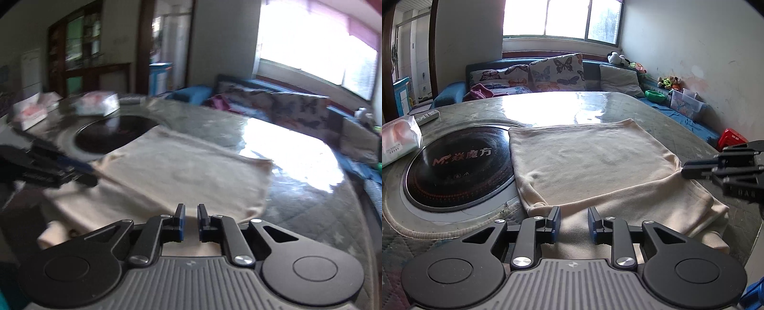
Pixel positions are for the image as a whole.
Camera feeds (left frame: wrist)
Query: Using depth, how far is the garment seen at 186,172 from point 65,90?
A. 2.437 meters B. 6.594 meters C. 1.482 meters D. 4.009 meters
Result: D
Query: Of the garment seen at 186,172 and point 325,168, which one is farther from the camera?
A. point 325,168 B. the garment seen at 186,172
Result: A
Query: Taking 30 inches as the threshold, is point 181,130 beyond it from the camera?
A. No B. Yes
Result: A
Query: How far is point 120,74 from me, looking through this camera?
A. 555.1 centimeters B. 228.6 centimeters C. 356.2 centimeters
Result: B
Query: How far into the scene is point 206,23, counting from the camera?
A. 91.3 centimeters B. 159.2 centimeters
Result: B
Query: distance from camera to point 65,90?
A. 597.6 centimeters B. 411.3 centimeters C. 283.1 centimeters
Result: C
